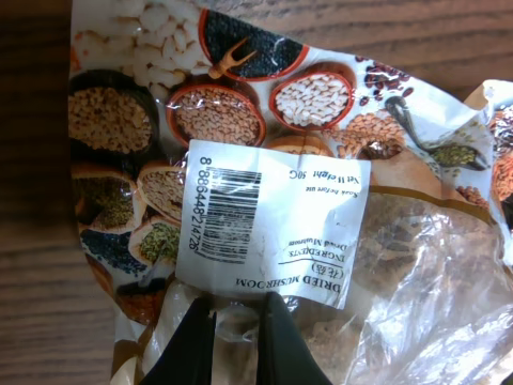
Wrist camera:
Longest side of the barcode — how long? ~0.9 in
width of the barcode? ~0.4 in
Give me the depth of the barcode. ~3.2 in
